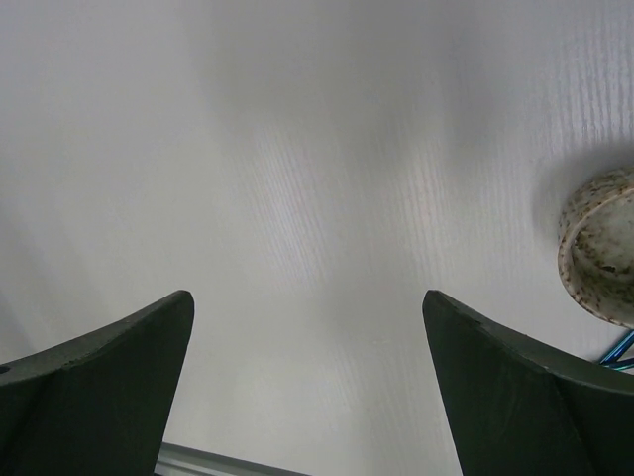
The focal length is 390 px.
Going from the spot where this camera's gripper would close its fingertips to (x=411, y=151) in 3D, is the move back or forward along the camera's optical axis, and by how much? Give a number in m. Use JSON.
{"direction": "forward", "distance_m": 0.071}

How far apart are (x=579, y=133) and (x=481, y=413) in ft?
0.509

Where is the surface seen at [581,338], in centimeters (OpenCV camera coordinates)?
(15.7, 5.8, 22.8)

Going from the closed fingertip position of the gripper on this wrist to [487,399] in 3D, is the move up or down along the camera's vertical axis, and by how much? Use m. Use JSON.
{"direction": "down", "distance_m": 0.019}

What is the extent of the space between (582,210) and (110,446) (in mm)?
191

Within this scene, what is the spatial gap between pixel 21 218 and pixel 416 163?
404mm

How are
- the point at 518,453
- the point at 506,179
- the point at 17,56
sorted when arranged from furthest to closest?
the point at 17,56 > the point at 506,179 > the point at 518,453

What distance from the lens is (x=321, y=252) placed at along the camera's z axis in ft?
0.886

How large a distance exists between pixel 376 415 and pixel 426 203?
0.624 feet

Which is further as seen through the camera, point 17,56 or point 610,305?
point 17,56

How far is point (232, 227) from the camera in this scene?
29.3cm

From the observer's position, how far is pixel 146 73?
26.5 centimetres

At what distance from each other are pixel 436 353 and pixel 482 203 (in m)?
0.114

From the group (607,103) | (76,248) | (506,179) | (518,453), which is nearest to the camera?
(518,453)

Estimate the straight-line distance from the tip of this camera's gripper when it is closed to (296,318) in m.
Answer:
0.162

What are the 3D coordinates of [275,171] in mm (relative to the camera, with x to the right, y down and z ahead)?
(-27, -46, 257)

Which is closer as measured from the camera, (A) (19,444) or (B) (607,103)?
(A) (19,444)

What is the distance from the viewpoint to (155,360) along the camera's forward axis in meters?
0.112

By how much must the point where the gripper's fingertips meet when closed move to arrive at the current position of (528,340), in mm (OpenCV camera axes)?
(56, 4, -54)

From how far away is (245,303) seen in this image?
1.054 feet

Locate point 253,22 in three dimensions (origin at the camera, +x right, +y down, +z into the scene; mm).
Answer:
(-37, -126, 222)

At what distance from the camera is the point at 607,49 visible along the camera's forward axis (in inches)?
6.67

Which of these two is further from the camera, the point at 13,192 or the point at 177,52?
the point at 13,192

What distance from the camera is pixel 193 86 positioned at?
0.255 meters

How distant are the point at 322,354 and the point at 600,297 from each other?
194mm

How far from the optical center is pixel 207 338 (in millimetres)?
361

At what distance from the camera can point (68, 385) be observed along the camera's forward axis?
7.2 cm
